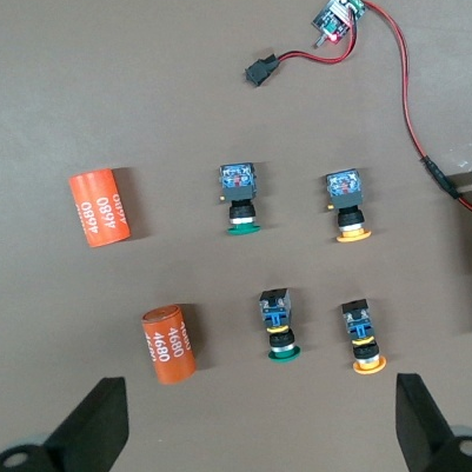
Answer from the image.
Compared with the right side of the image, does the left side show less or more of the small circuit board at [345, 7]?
less
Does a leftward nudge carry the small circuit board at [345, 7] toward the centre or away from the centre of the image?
toward the centre
